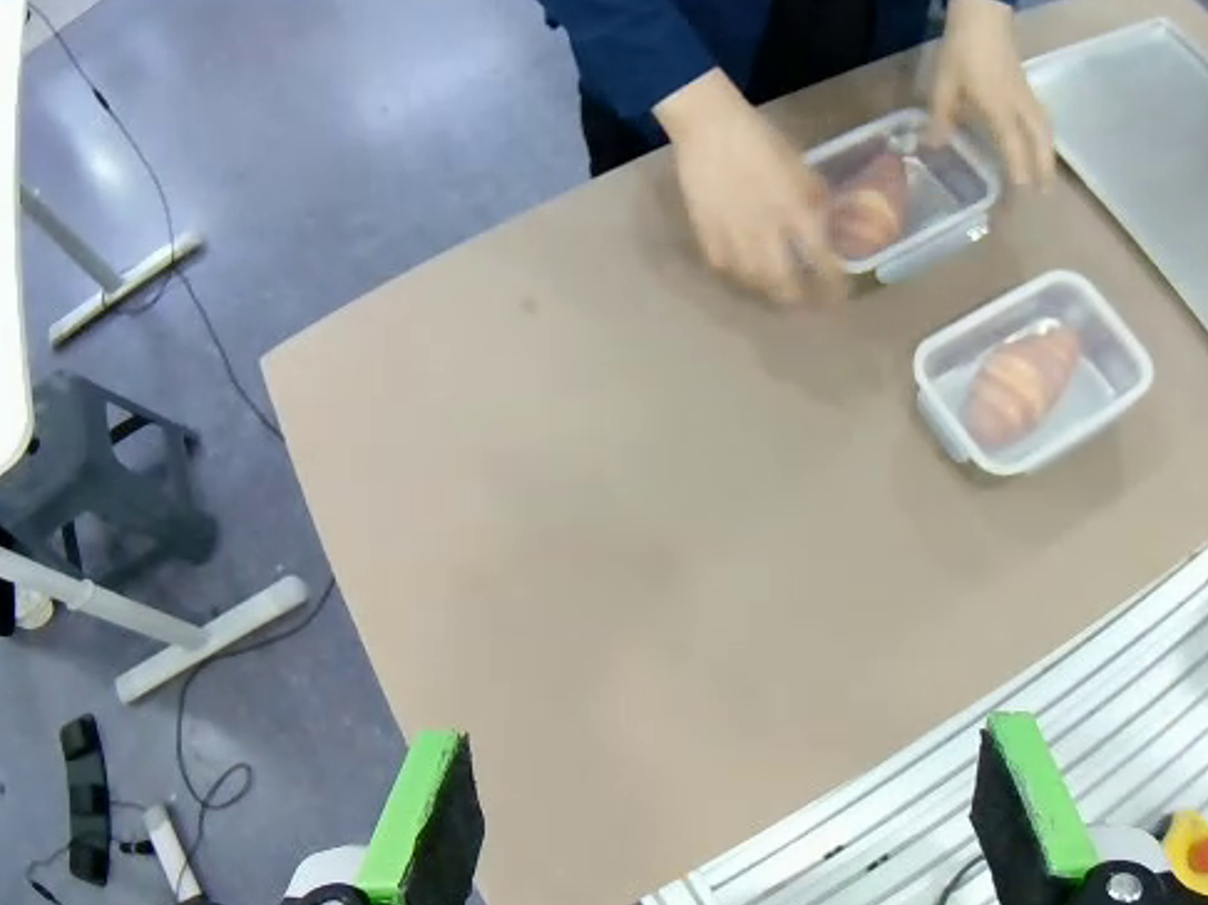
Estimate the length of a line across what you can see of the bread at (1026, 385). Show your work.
Actual size ~ 6.9 cm
Opposite edges: (989, 354), (1052, 407)
Size in pixels = sqrt((1052 - 989)**2 + (407 - 354)**2) = 82 px
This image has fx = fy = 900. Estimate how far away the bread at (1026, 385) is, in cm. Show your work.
Distance from the camera = focal length * actual size / size in pixels = 900 * 6.9 / 82 = 75.7 cm
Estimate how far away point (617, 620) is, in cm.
70.1
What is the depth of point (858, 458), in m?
0.742
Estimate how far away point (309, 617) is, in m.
1.615
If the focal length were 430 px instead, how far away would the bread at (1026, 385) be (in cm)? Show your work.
Distance from the camera = focal length * actual size / size in pixels = 430 * 6.9 / 82 = 36.2 cm
